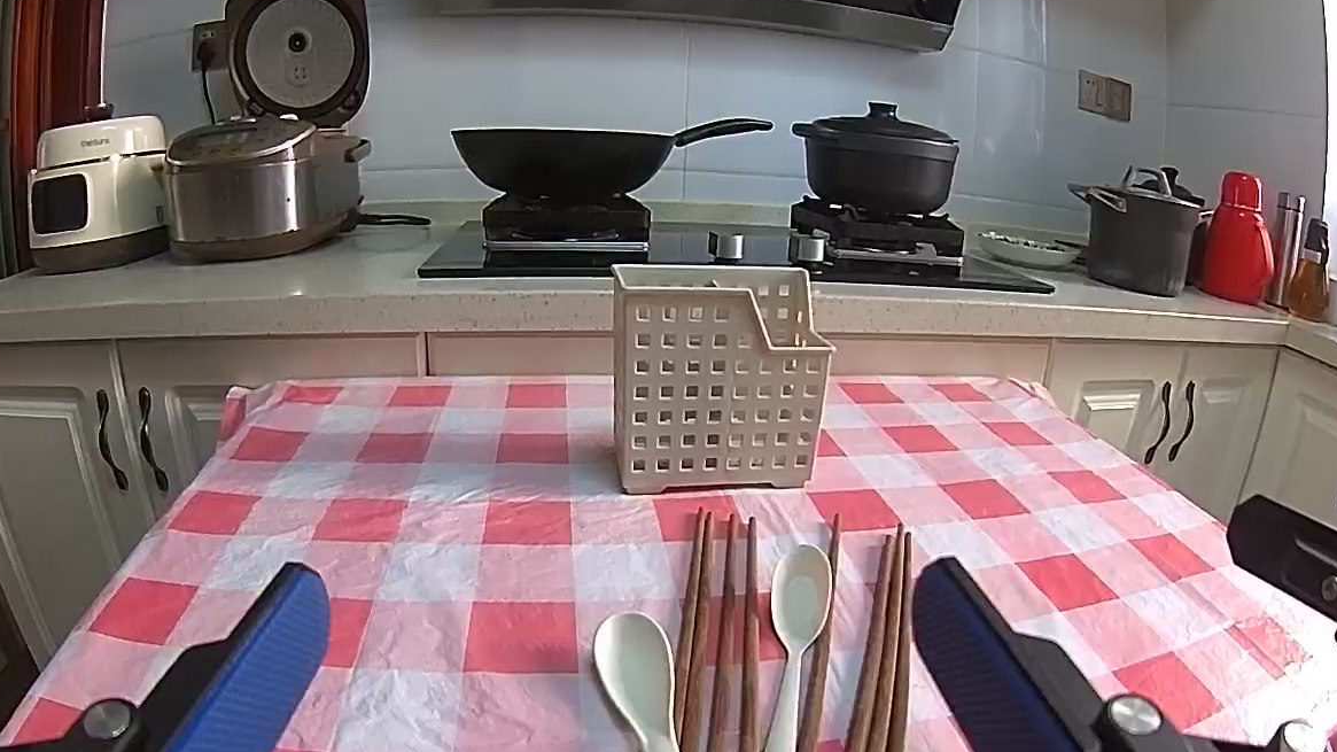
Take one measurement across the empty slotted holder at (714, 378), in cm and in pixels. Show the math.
Physical size: about 14.9 cm
Opposite edges: (613, 380), (828, 380)
Size in the image = 828 - 613 = 215 px
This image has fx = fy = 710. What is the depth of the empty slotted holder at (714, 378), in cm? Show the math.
Distance = focal length * physical size / size in the image = 710 * 14.9 / 215 = 49.2 cm
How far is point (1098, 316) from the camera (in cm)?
74.6
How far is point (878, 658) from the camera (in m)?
0.32
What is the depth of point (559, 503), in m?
0.48
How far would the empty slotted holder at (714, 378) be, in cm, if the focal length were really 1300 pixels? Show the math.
Distance = focal length * physical size / size in the image = 1300 * 14.9 / 215 = 90.1 cm
